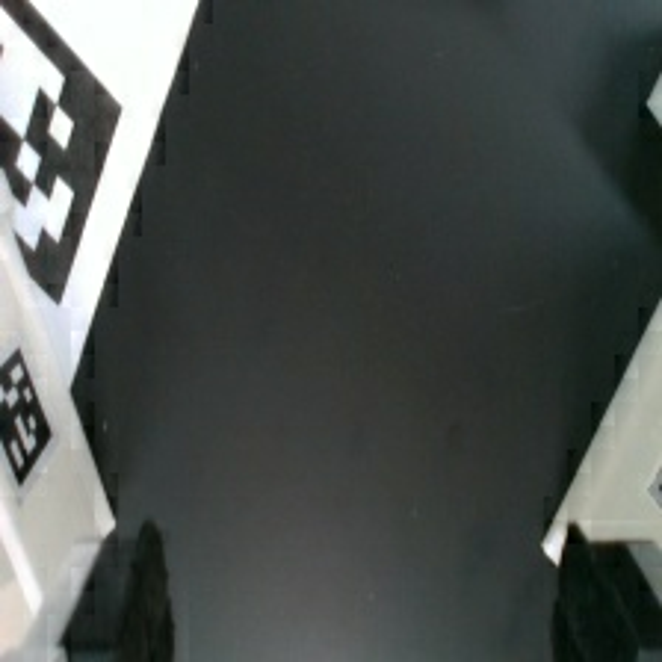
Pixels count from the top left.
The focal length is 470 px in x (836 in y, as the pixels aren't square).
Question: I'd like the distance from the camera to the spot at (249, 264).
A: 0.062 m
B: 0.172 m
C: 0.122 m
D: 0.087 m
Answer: B

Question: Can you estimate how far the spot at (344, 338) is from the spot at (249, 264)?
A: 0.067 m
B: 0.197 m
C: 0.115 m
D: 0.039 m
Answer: D

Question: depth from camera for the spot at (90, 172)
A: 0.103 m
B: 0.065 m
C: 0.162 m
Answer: C

